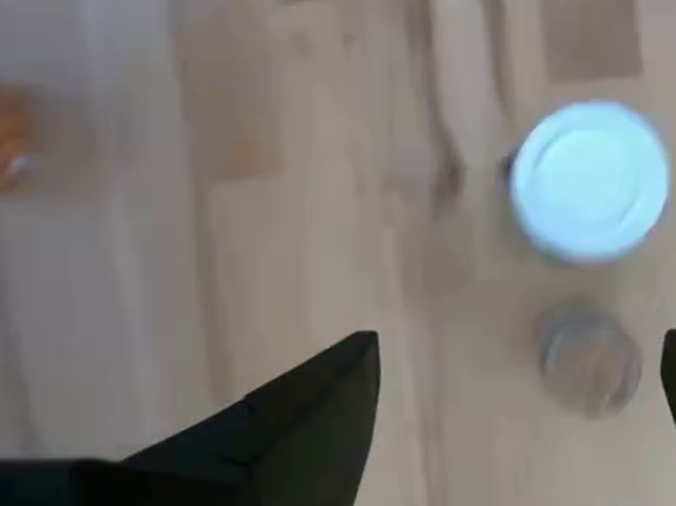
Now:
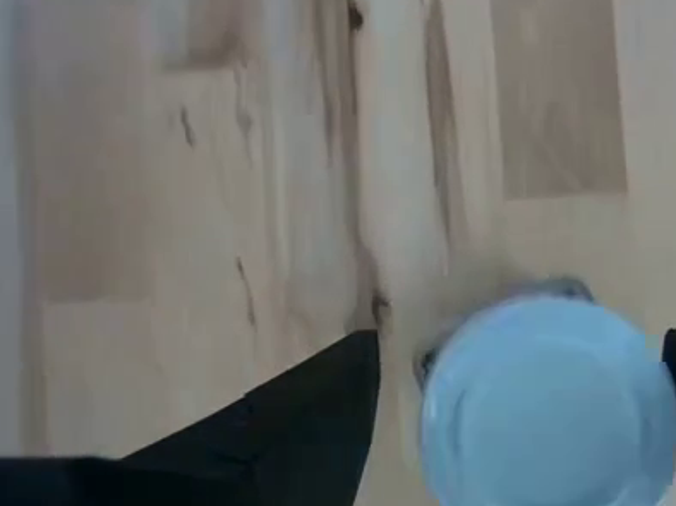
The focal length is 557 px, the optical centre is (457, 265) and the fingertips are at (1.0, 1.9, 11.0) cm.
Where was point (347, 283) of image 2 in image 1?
[431, 154]
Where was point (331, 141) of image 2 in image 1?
[413, 44]
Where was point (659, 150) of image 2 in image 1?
[667, 38]
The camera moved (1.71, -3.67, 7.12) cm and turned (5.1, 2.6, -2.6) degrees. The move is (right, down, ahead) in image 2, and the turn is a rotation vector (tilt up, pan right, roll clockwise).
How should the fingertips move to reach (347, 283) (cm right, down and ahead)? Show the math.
Match in image 1: (431, 154)
Lens distortion: small
With the camera's turn undone = (431, 154) rotated by (-5.1, -2.6, 2.6) degrees = (410, 203)
Shift in y = 203 - 283 = -80 px
Pixels from centre = 203 - 265 = -62 px
Depth = (focal length × move down - pixels from centre × move ahead) / shift = (557 × (-3.67) - (-62) × 7.12) / (-80) = (-2044.19 - (-441.44)) / (-80) = -1602.75 / (-80) = 20.0 cm
Right of the camera = (x - centre x) × depth / focal length = (347 - 457) × 20.0 / 557 = -3.9 cm
Down from the camera = (y - centre y) × depth / focal length = (283 - 265) × 20.0 / 557 = 0.6 cm
From the fingertips = (right, down, depth) - fingertips = (-3.9, 0.6, 20.0) - (1.0, 1.9, 11.0) = (-4.9, -1.3, 9.0) cm
Would the fingertips close on that exact spot? no
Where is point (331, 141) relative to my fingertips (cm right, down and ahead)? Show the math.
Match in image 1: (413, 44)
Lens distortion: small
With the camera's turn undone = (413, 44) rotated by (-5.1, -2.6, 2.6) degrees = (398, 97)
Shift in x = 398 - 331 = 67 px
Pixels from centre = 398 - 457 = -59 px
Depth = (focal length × move right - pixels from centre × move ahead) / shift = (557 × 1.71 - (-59) × 7.12) / 67 = (952.47 - (-420.08)) / 67 = 1372.55 / 67 = 20.5 cm
Right of the camera = (x - centre x) × depth / focal length = (331 - 457) × 20.5 / 557 = -4.6 cm
Down from the camera = (y - centre y) × depth / focal length = (141 - 265) × 20.5 / 557 = -4.6 cm
From the fingertips = (right, down, depth) - fingertips = (-4.6, -4.6, 20.5) - (1.0, 1.9, 11.0) = (-5.6, -6.5, 9.5) cm
Would the fingertips close on that exact spot? no
